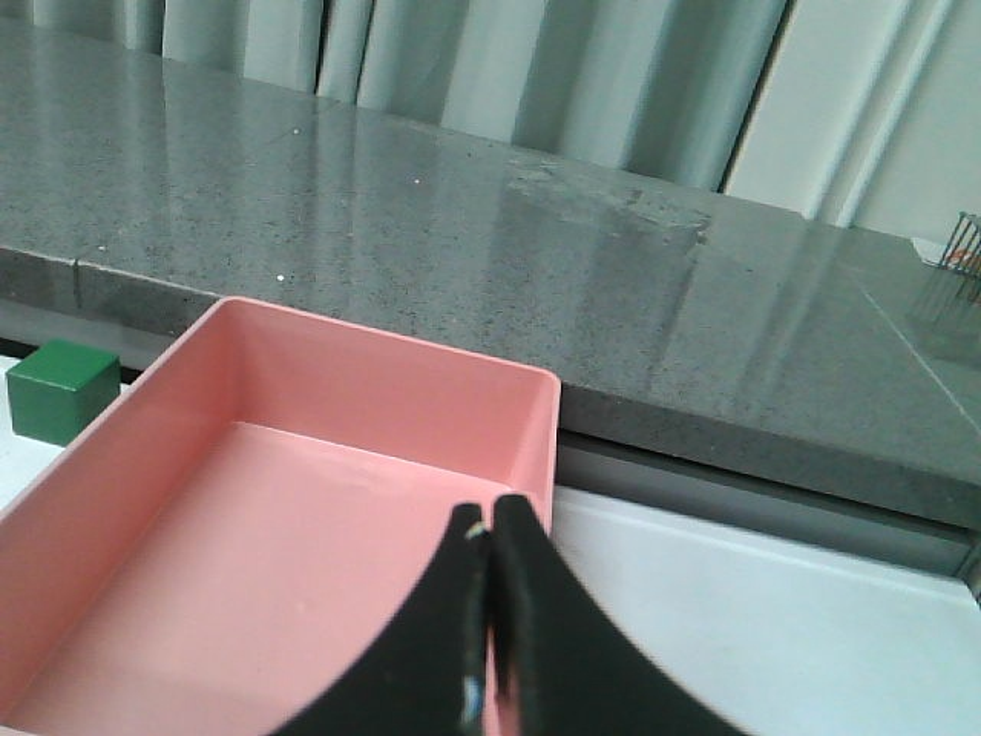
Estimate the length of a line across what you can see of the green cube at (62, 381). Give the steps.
Physical size ≈ 6.8 cm
Edges: (47, 442), (72, 344)
Apparent size = sqrt((72 - 47)^2 + (442 - 344)^2) = 101 px
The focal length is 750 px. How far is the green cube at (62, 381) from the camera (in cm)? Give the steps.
Distance from the camera = focal length * physical size / apparent size = 750 * 6.8 / 101 = 50.5 cm
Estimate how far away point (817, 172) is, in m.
1.083
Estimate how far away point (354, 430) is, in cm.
55.5
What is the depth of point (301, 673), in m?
0.395
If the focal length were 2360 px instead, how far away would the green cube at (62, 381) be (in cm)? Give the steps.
Distance from the camera = focal length * physical size / apparent size = 2360 * 6.8 / 101 = 158.9 cm
